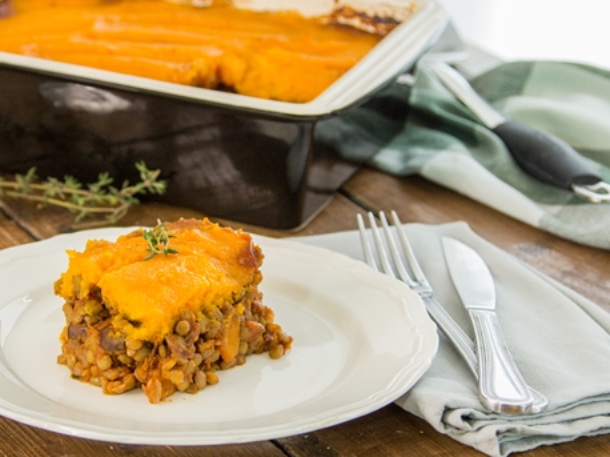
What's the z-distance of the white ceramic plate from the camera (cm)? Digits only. 79.5
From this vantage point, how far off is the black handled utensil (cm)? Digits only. 105.9
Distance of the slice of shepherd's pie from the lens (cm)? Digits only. 77.2
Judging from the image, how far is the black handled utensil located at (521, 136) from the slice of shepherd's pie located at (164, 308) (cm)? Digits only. 36.5
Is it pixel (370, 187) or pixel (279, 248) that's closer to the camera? pixel (279, 248)
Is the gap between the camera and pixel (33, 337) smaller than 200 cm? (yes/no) Yes.
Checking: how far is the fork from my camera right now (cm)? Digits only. 88.5
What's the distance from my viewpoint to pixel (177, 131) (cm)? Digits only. 97.2
